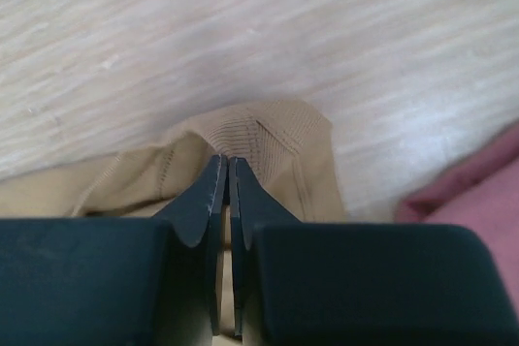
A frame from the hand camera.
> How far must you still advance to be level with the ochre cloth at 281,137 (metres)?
0.042
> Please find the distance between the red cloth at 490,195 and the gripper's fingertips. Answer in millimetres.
123
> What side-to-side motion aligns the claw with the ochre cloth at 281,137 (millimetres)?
28 to the right
